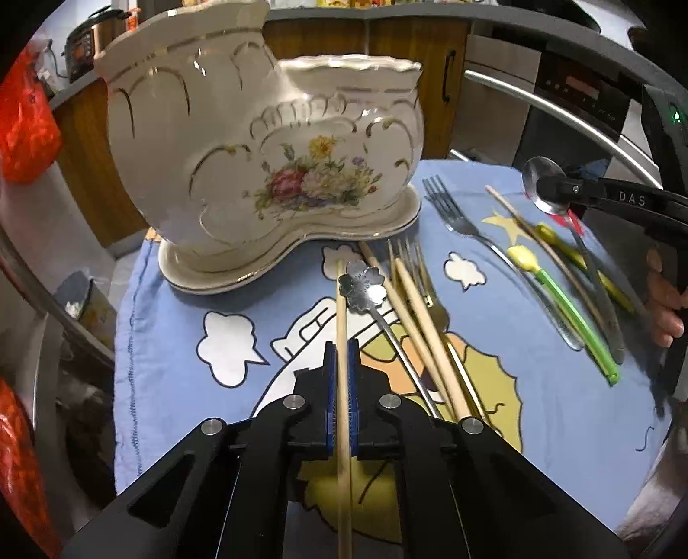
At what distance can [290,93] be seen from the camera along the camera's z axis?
96 mm

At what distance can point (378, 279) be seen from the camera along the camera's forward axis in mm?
158

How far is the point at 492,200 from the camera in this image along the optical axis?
226 mm

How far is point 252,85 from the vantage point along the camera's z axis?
80 mm

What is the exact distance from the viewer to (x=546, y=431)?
0.318 feet

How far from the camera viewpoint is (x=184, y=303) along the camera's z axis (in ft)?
0.476

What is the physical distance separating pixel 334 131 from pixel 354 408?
11.2cm

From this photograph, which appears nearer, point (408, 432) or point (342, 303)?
point (408, 432)

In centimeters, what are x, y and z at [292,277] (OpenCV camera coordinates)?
(-3.2, -0.2, 16.3)

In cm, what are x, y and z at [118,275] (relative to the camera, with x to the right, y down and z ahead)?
(-95.6, -2.2, 83.3)

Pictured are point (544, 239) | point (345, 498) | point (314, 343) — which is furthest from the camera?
point (544, 239)

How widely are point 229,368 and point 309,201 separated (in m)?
0.097

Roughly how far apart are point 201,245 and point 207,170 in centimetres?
4.5

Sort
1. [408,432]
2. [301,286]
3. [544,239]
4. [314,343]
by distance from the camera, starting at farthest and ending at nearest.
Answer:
[544,239]
[301,286]
[314,343]
[408,432]

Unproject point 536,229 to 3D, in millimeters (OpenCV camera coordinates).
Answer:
(182, -48, 202)

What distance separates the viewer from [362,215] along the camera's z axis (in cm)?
15.4

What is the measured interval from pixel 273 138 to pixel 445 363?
13.1 cm

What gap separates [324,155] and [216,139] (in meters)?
0.051

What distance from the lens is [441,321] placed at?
0.145 metres

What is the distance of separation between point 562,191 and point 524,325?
0.387ft

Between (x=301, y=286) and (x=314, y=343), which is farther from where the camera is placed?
(x=301, y=286)

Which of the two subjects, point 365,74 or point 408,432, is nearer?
point 408,432

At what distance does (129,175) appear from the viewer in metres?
0.079
